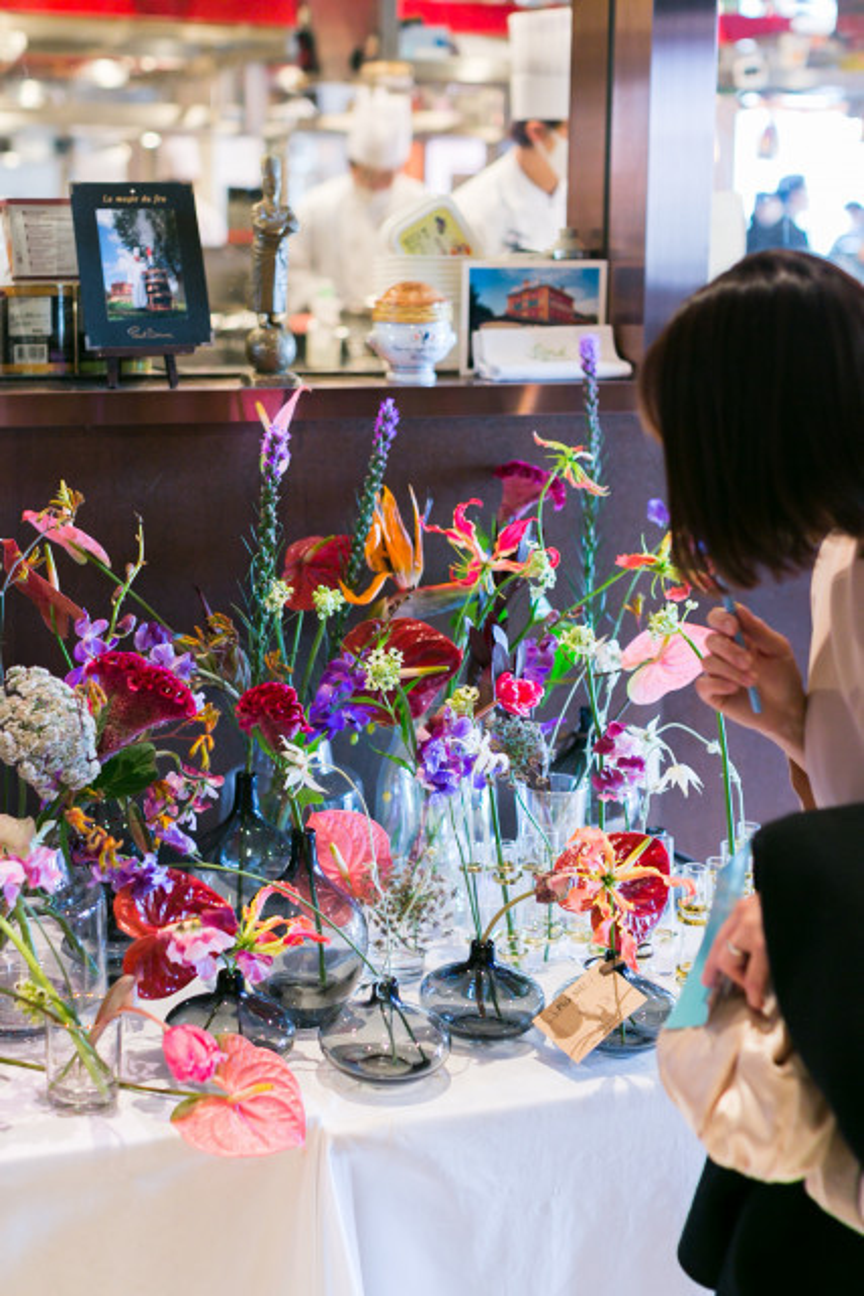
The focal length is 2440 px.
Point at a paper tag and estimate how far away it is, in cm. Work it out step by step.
Pixel: (589, 1011)
Edge pixels: (551, 1039), (628, 981)
Size in the image = √((628 − 551)² + (1039 − 981)²) = 96 px
Actual size ≈ 11.0 cm
Depth = focal length × actual size ÷ size in the image = 2440 × 11.0 ÷ 96 = 279.6 cm
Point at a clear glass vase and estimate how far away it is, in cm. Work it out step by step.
Pixel: (312, 960)
Edge pixels: (308, 829), (318, 1025)
Size in the image = √((318 − 308)² + (1025 − 829)²) = 196 px
Actual size ≈ 22.9 cm
Depth = focal length × actual size ÷ size in the image = 2440 × 22.9 ÷ 196 = 285.1 cm
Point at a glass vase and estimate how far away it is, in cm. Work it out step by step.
Pixel: (415, 871)
Edge pixels: (391, 748), (411, 979)
Size in the image = √((411 − 391)² + (979 − 748)²) = 232 px
Actual size ≈ 27.0 cm
Depth = focal length × actual size ÷ size in the image = 2440 × 27.0 ÷ 232 = 284.0 cm
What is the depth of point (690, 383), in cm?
230.7
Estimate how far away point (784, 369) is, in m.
2.262
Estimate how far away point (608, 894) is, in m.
2.783
